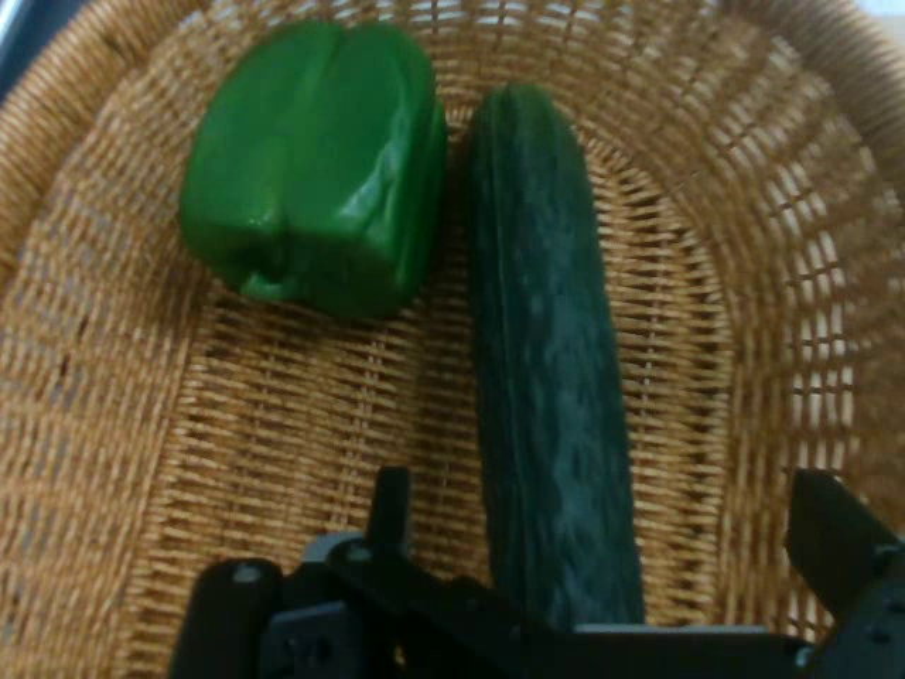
| spatial distance the long dark green cucumber at pixel (546, 355) to the glossy green bell pepper at pixel (317, 161) | 8 centimetres |
| the glossy green bell pepper aperture needed | 7 centimetres |
| measured depth of the long dark green cucumber | 21 centimetres |
